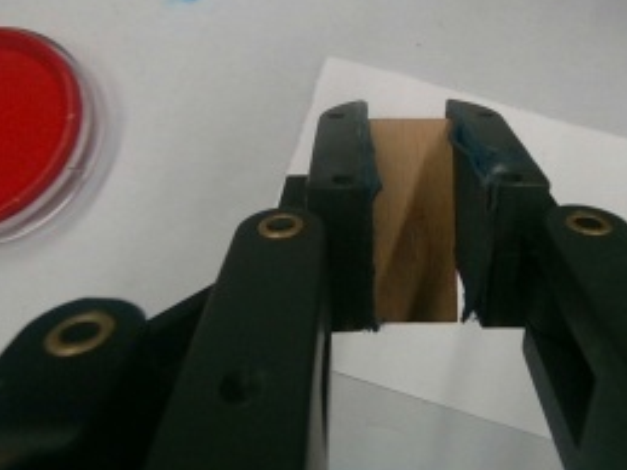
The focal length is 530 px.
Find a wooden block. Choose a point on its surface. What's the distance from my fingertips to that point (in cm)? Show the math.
Where the fingertips would meet: pixel (401, 159), depth ~ 10.8 cm
Wooden block: pixel (415, 228), depth ~ 9.5 cm
Ahead = object depth - fingertip depth = 9.5 - 10.8 = -1.3 cm
Right of the fingertips ~ 0.2 cm
Down from the fingertips ~ 1.3 cm
Distance = sqrt(ahead**2 + right**2 + down**2) = sqrt((-1.3)**2 + 0.2**2 + 1.3**2) = 1.8 cm
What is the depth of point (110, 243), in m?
0.180
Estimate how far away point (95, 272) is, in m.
0.177
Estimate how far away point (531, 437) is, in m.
0.160
